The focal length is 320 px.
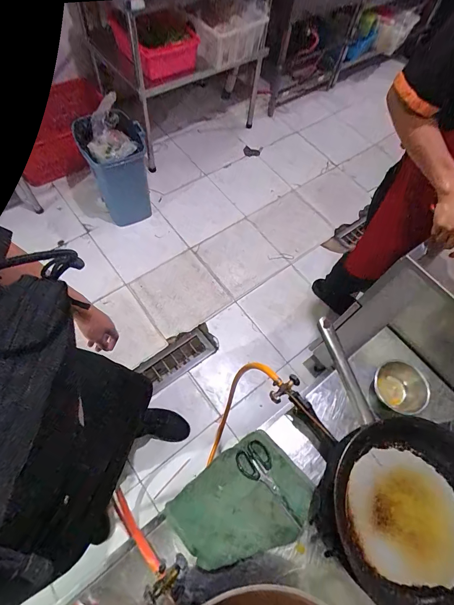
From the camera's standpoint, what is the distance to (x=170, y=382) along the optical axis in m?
1.49

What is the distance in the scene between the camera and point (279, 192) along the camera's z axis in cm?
207.3

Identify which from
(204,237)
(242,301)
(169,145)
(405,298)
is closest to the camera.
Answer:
(405,298)

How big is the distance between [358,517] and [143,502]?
0.94 m

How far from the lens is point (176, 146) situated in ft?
7.38

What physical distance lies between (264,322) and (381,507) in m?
1.09

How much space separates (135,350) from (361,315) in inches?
41.27

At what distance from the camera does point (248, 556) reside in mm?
639

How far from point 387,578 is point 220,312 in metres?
1.23

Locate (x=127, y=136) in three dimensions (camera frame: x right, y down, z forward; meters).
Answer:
(-0.494, -0.820, 1.593)

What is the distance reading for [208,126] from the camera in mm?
2367

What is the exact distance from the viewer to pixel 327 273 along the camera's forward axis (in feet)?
5.56

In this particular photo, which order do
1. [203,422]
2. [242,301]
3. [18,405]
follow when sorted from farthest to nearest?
[242,301], [203,422], [18,405]

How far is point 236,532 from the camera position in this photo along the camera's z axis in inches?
26.01

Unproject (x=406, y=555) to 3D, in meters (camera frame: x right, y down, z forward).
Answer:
(0.318, 0.447, 0.568)

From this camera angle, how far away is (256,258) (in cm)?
186.3

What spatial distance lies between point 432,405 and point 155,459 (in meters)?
1.02

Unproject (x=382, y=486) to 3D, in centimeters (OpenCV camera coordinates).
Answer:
(29.9, 35.2, 61.7)

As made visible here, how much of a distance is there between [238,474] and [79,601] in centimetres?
37.2

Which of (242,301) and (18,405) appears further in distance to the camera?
(242,301)

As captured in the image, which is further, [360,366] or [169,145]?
[169,145]

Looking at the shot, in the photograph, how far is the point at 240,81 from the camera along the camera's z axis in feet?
6.93

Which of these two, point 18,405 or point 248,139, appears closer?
point 18,405
